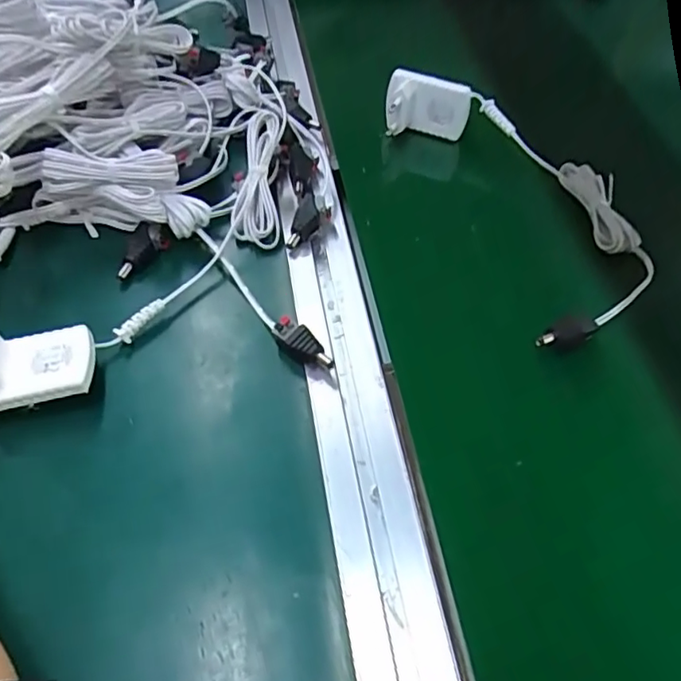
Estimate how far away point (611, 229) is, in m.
0.38
